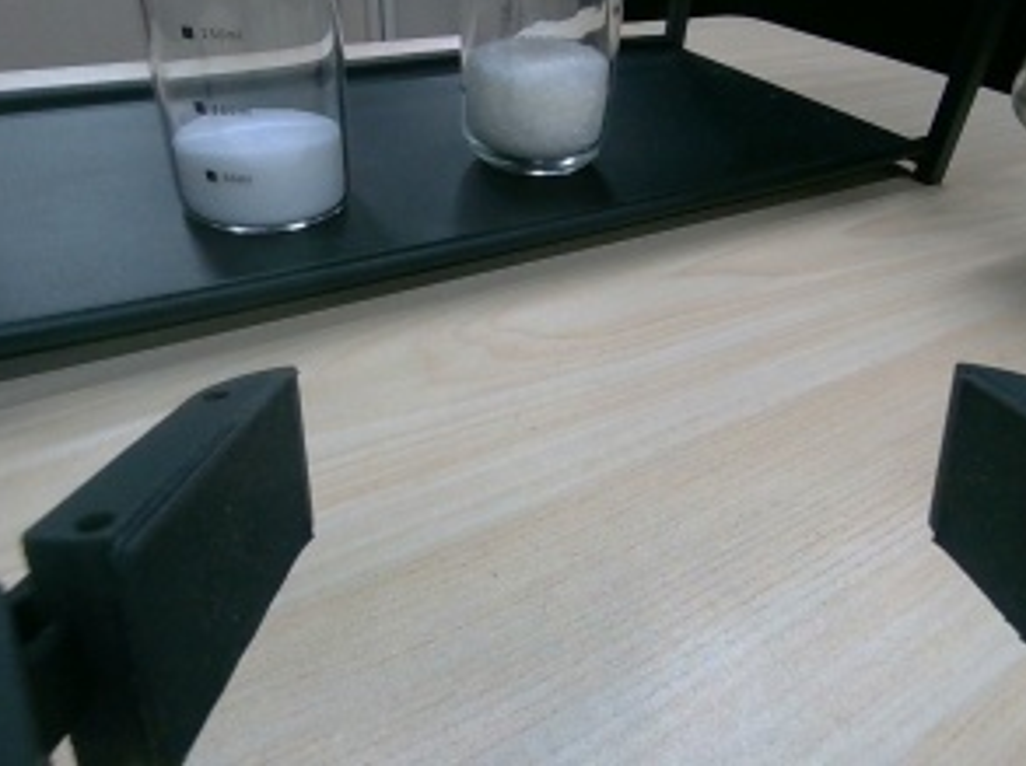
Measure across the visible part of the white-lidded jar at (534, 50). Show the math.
Physical span ≈ 5.5 cm
Opposite edges: (463, 50), (614, 50)
Apparent span = 614 − 463 = 151 px
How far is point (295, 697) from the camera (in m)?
0.130
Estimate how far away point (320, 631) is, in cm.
14.1
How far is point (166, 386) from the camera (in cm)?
19.7
